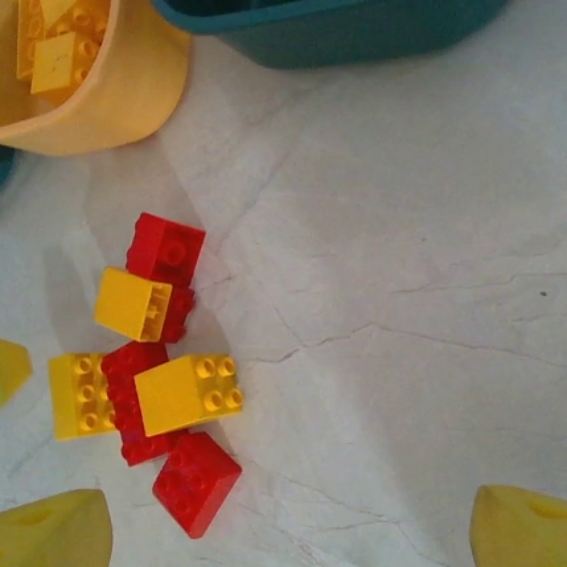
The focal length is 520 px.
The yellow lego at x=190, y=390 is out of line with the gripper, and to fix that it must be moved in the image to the right.
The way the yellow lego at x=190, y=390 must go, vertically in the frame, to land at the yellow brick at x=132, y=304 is up.
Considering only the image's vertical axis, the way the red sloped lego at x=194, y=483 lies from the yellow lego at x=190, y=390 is down.
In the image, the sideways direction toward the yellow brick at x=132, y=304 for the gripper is left.
